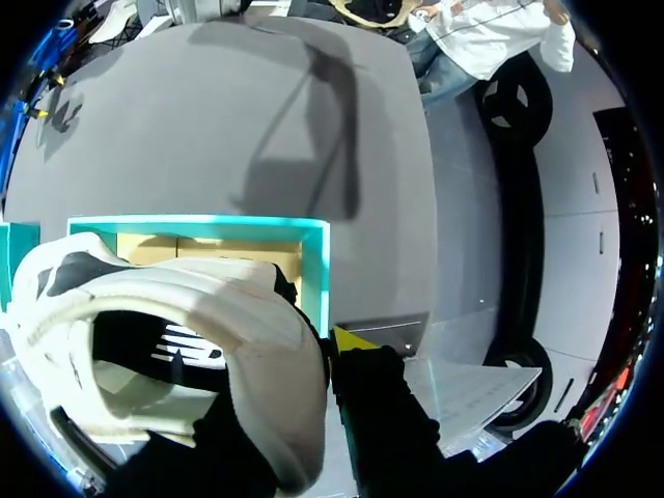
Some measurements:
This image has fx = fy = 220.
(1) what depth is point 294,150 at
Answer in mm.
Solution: 358 mm
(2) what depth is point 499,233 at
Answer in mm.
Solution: 1560 mm
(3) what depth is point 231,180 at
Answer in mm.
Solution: 332 mm
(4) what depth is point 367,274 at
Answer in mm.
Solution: 392 mm
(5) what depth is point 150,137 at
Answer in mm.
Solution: 287 mm
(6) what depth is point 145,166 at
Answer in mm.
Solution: 288 mm
